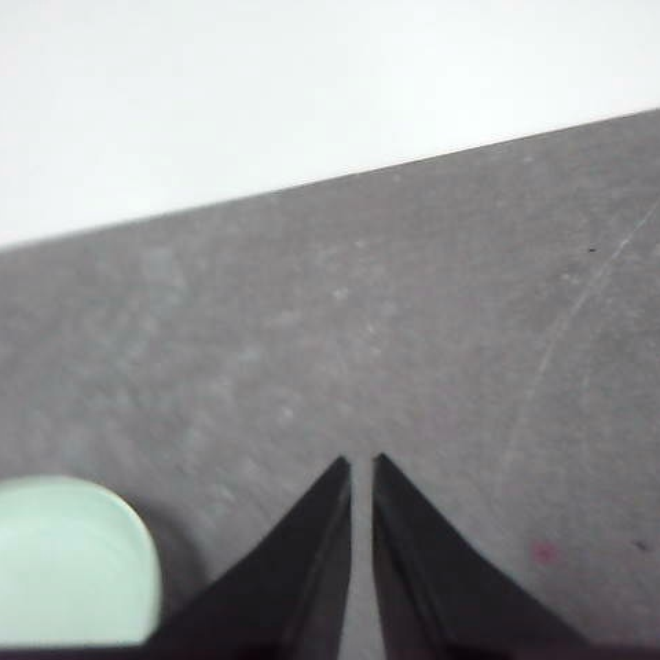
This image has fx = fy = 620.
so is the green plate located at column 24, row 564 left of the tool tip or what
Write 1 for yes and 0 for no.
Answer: 1
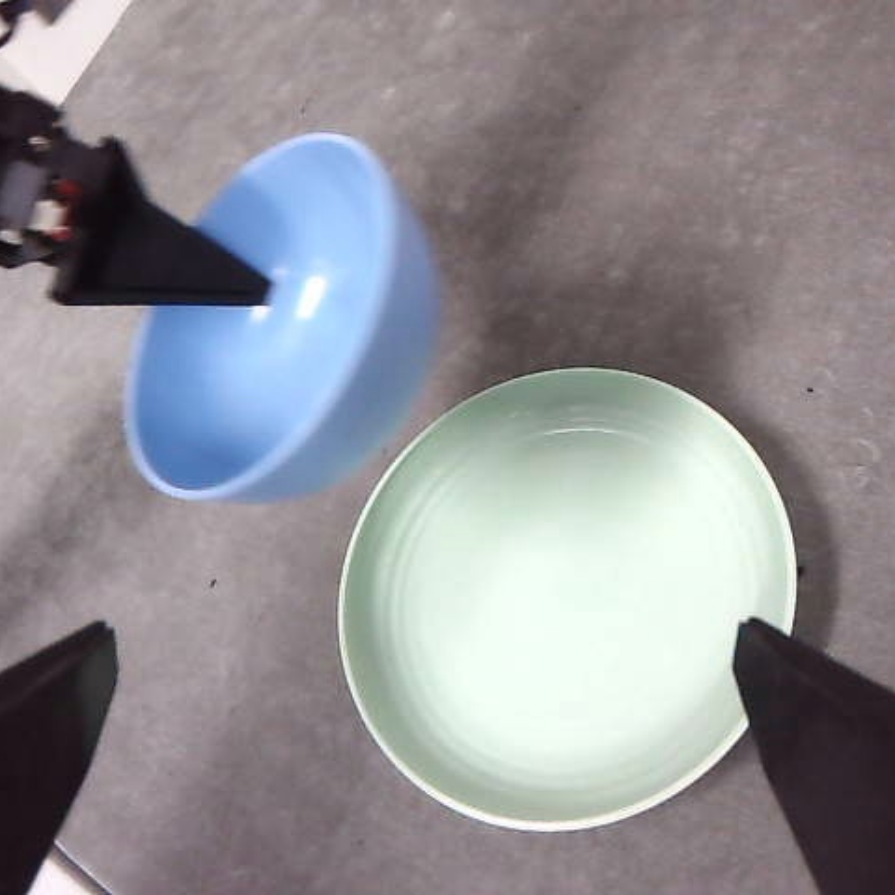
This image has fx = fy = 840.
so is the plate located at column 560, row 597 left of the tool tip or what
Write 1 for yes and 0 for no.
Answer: 0
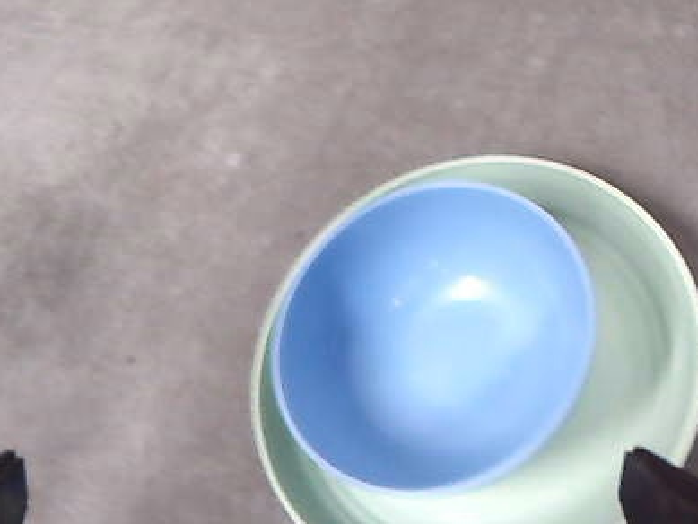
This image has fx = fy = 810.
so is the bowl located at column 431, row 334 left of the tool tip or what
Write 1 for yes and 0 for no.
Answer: 0
